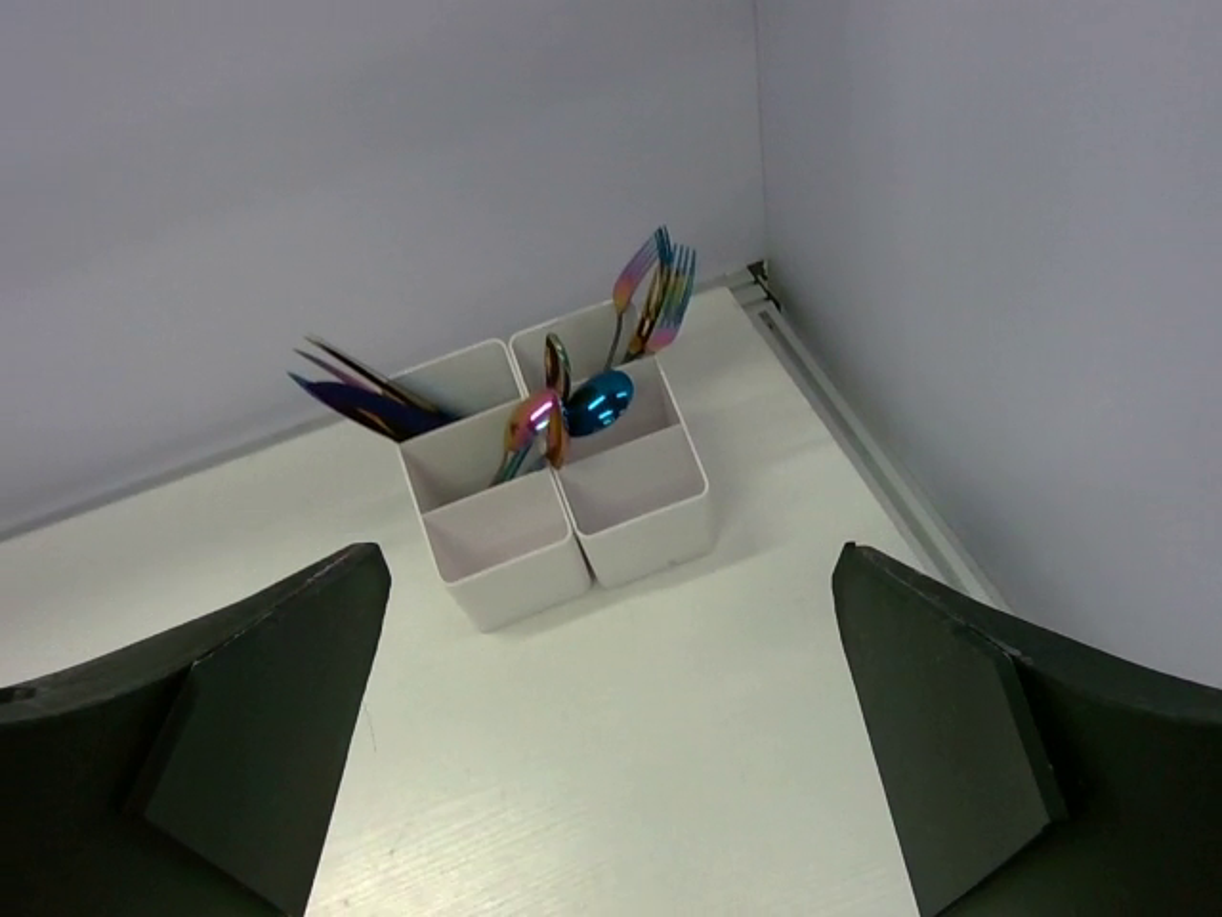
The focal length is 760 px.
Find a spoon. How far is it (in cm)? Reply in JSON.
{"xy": [600, 400], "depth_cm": 48.3}
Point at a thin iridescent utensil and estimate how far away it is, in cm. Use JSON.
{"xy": [634, 272], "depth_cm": 52.1}
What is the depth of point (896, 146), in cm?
47.6
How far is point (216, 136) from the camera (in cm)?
55.9
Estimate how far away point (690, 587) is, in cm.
53.4
